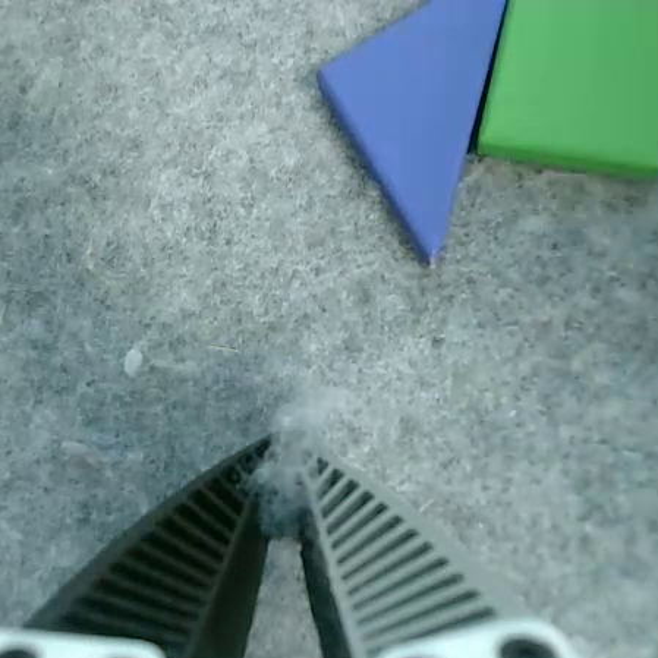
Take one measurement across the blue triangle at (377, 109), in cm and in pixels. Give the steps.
Real size ≈ 3.2 cm
Edge pixels: (323, 96), (472, 133)
Size in pixels = sqrt((472 - 323)^2 + (133 - 96)^2) = 154 px
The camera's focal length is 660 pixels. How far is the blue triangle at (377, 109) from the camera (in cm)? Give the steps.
Distance = focal length * real size / size in pixels = 660 * 3.2 / 154 = 13.7 cm
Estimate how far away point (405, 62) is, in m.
0.136
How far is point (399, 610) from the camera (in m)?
0.083
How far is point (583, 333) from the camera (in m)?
0.130
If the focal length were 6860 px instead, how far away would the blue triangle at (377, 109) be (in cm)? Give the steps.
Distance = focal length * real size / size in pixels = 6860 * 3.2 / 154 = 142.5 cm
